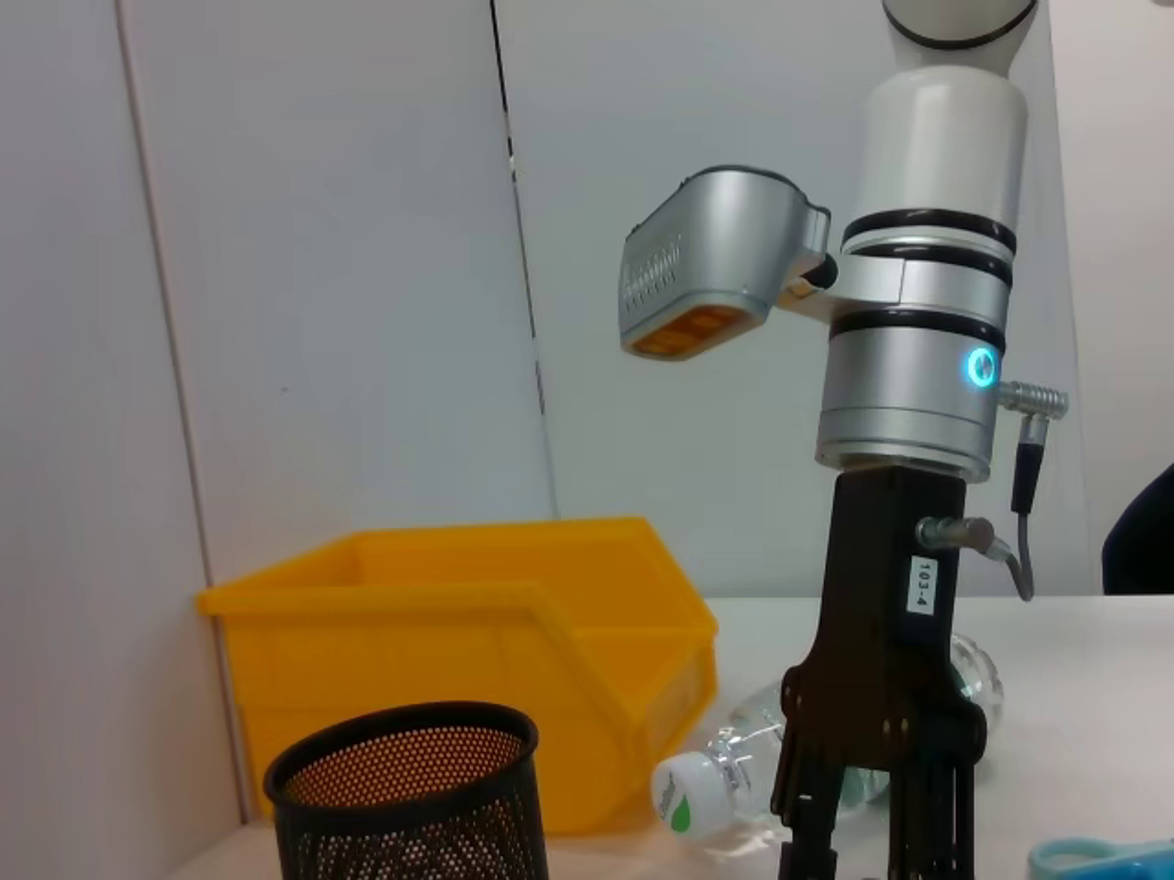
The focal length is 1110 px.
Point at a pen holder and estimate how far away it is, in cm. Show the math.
Pixel: (408, 807)
Edge pixels: (266, 791), (538, 791)
Apparent span = 538 - 266 = 272 px
True span: about 7.9 cm
Distance = focal length * true span / apparent span = 1110 * 7.9 / 272 = 32.2 cm
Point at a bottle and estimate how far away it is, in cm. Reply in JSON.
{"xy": [734, 798], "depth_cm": 45.1}
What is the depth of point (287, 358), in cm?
62.0
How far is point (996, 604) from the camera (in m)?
0.780
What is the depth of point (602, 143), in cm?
87.4
